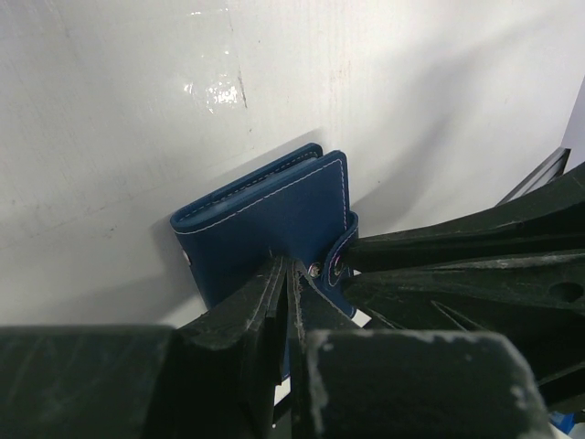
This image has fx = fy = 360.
From where this photo was taken, how far away is pixel (456, 68)? Reply in plain English.
=> Along the camera's viewing axis, pixel (456, 68) is 22.4 centimetres out.
the depth at pixel (54, 247)? Reply in plain English.
=> The distance between the lens and pixel (54, 247) is 10.4 centimetres.
Is pixel (40, 259) set back farther from the camera than pixel (412, 296)? Yes or no?
=> No
Pixel (228, 31) or pixel (492, 320): which one is farther away from the camera? Reply in plain English.
=> Comparing how far pixel (228, 31) and pixel (492, 320) are from the camera, the farther is pixel (492, 320).
For this image, determine the depth of pixel (276, 35). Reply in plain English.
=> Pixel (276, 35) is at a depth of 12.8 centimetres.
